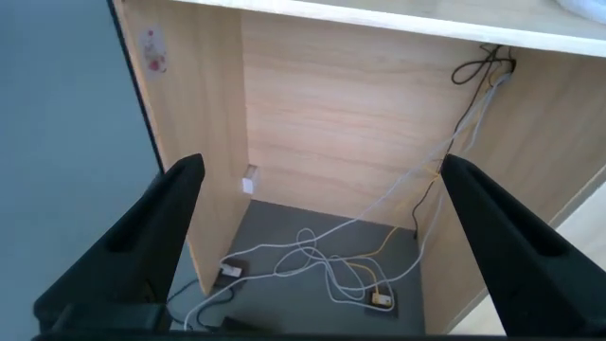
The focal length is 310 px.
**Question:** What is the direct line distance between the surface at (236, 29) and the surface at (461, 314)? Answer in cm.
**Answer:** 101.9 centimeters

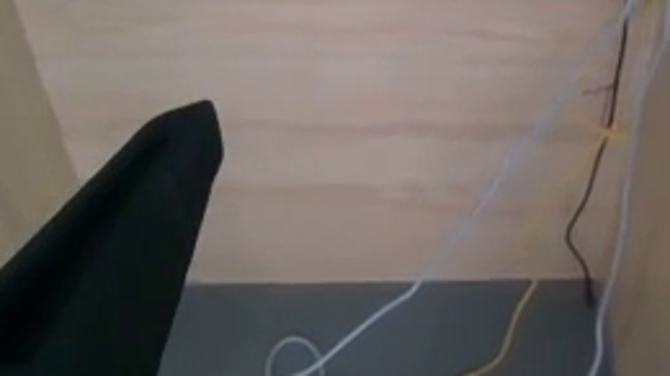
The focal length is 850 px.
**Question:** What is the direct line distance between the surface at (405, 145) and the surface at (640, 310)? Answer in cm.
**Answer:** 37.7 centimeters

